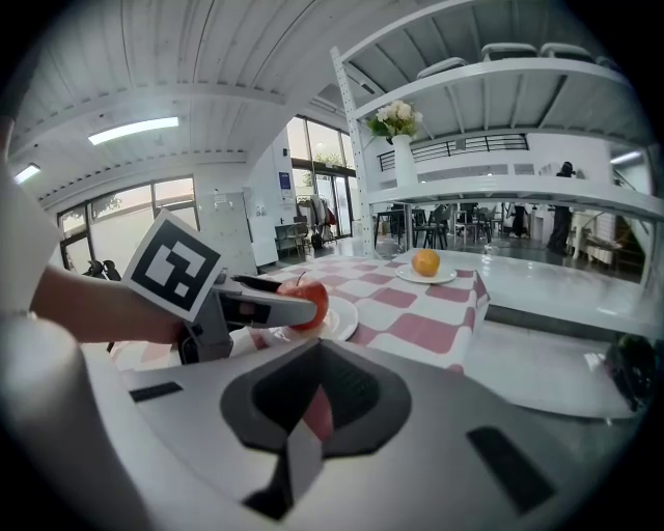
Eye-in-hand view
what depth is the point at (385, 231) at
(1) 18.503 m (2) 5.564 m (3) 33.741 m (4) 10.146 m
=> (2)
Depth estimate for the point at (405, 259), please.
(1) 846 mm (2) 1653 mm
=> (1)
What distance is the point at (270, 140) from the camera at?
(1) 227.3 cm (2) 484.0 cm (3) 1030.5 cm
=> (1)
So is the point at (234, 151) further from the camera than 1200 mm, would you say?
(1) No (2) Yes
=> (2)
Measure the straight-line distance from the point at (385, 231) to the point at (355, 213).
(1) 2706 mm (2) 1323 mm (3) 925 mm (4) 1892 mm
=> (2)
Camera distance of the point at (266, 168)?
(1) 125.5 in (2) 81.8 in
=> (1)
